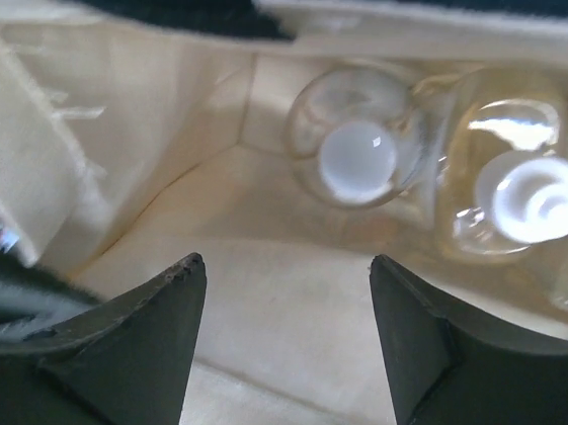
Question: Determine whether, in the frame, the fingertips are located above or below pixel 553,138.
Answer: In the frame, the fingertips are below pixel 553,138.

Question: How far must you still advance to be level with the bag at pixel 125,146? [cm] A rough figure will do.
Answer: Around 5cm to go.

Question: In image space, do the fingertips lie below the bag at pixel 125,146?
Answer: Yes.

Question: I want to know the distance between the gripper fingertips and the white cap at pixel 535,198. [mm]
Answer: That's about 87mm.

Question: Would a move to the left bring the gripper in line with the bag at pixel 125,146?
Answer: Yes

